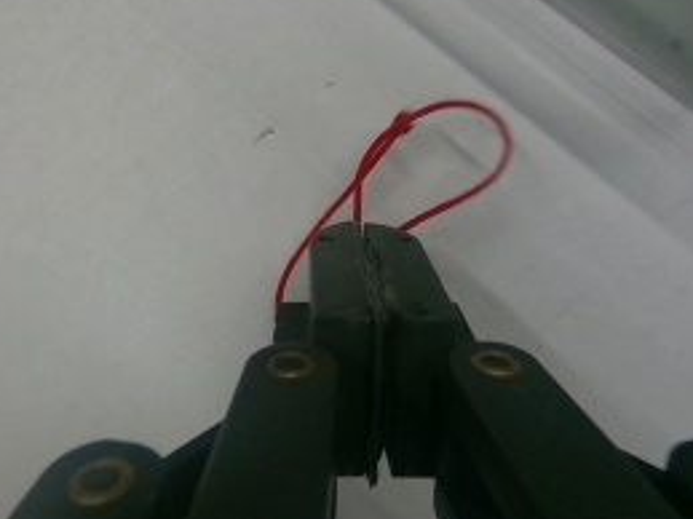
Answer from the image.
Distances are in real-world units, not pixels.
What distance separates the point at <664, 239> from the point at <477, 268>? 3.9 centimeters
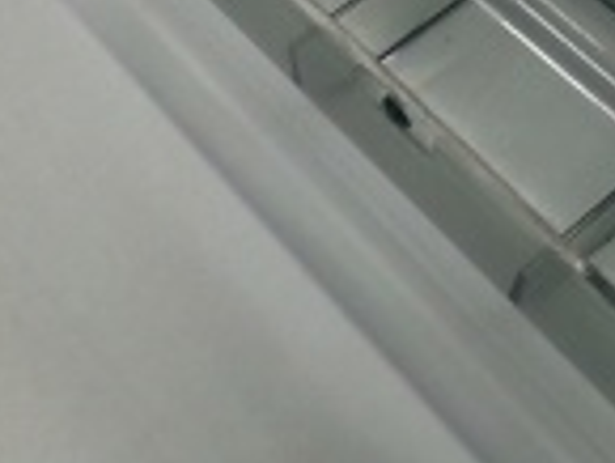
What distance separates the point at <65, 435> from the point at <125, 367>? 1.6 centimeters
